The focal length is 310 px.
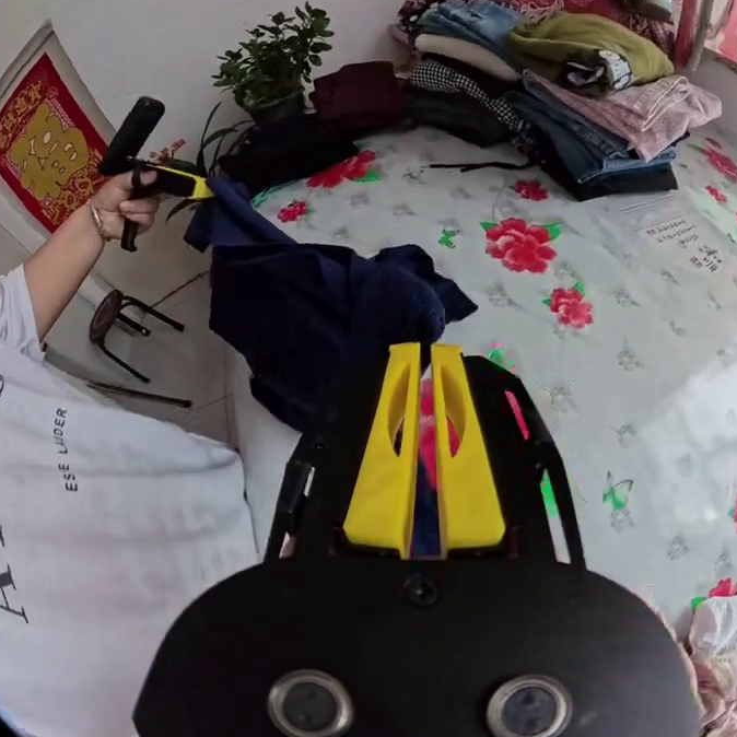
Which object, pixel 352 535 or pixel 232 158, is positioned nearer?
pixel 352 535

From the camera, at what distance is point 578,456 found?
348 millimetres

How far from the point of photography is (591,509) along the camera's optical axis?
0.316 m

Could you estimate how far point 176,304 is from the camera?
2.068 metres

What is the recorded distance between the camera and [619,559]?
10.84 inches

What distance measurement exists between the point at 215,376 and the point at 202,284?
0.807 meters

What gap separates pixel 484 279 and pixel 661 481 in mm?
438

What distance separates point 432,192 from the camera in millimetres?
621

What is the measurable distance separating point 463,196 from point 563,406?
493mm

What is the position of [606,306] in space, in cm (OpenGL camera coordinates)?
(40.3, 10.4, -41.8)

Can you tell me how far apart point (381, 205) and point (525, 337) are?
0.438 m

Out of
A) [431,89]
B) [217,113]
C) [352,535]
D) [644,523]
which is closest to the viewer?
[352,535]

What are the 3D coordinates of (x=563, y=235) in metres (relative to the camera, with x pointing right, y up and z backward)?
(0.380, 0.263, -0.494)

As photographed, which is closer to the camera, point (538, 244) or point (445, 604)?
point (445, 604)

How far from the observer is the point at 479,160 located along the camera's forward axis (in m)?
0.640

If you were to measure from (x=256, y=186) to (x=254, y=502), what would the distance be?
78.1cm

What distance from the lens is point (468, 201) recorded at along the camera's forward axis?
1.917ft

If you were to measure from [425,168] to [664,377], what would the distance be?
27.40 inches

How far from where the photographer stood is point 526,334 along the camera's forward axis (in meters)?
0.441

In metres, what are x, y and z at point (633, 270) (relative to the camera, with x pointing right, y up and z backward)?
(0.498, 0.184, -0.425)

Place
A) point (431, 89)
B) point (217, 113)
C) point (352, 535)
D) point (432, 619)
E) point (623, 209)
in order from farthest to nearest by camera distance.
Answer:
point (217, 113), point (431, 89), point (623, 209), point (352, 535), point (432, 619)

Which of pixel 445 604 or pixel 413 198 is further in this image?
pixel 413 198

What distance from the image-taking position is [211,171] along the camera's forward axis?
3.800ft
